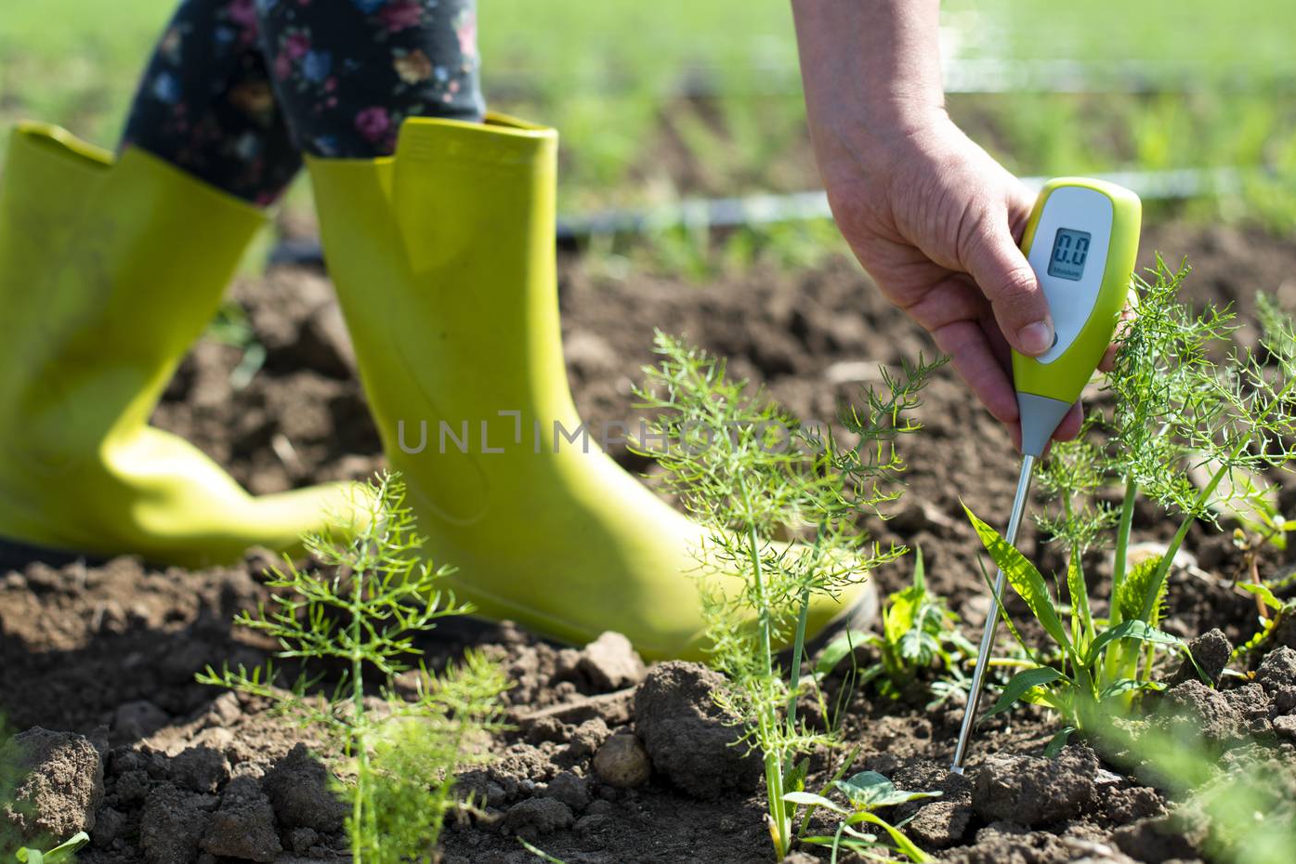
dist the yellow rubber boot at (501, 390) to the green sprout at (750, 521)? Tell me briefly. 238 mm
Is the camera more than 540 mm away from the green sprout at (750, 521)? yes
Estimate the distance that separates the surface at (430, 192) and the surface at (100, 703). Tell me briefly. That's roughly 319 mm.
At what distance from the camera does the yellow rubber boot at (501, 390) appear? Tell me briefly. The camera is 1020 mm from the yellow rubber boot at (501, 390).
